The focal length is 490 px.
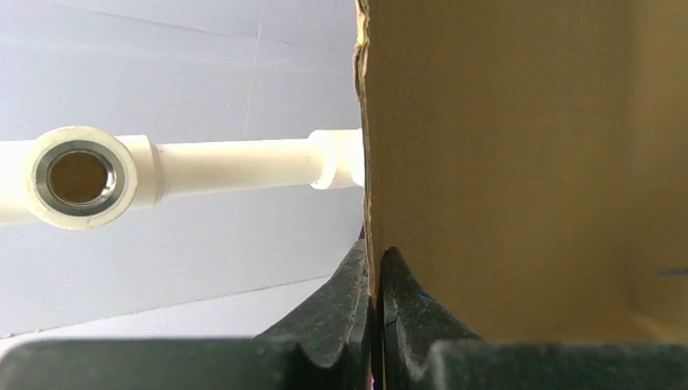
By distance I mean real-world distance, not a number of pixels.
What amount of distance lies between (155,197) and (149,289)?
557mm

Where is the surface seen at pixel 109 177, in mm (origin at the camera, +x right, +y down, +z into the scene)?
(-90, -7, 195)

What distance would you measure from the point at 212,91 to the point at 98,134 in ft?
1.446

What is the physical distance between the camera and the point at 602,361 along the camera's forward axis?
0.103 feet

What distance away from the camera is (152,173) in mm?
216

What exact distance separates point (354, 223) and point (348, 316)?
76.0cm

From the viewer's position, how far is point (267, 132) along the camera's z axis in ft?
2.221

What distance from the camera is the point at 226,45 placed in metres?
0.590

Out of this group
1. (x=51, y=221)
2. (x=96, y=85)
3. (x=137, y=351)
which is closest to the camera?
(x=137, y=351)

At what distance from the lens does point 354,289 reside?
4.06 inches

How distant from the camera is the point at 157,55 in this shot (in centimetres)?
56.3

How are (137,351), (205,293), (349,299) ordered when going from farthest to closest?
(205,293) > (349,299) > (137,351)

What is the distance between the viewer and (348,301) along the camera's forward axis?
9.6 cm

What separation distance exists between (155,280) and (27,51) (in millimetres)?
346

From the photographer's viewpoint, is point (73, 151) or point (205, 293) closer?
point (73, 151)

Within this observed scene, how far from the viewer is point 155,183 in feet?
0.718

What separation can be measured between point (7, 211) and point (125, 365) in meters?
0.196

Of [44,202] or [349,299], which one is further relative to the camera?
[44,202]

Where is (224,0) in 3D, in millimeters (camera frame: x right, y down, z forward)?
(-134, -220, 561)

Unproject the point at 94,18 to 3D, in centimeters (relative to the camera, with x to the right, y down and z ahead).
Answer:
(-25.5, -18.1, 51.9)

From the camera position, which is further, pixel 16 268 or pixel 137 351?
pixel 16 268

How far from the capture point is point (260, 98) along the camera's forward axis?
64.6 centimetres

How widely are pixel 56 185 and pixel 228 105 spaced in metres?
0.459
